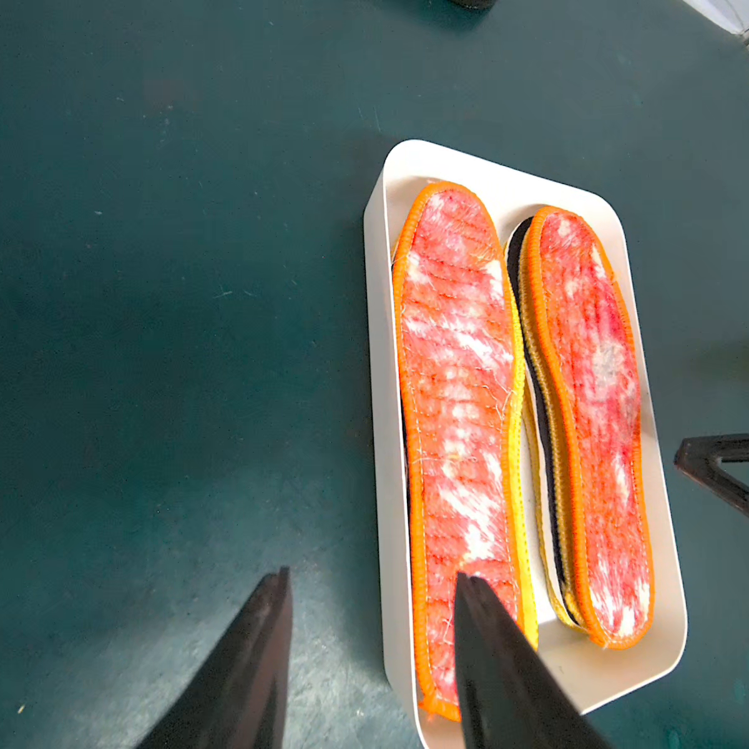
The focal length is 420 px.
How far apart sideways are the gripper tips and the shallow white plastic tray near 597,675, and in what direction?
right 118mm

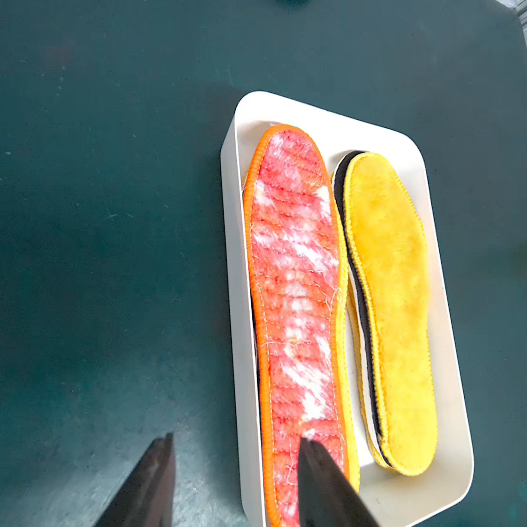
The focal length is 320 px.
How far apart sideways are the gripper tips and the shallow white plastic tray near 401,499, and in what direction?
right 114mm

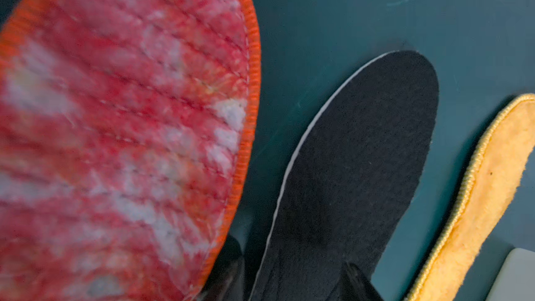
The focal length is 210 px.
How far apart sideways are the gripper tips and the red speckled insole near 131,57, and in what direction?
left 48mm

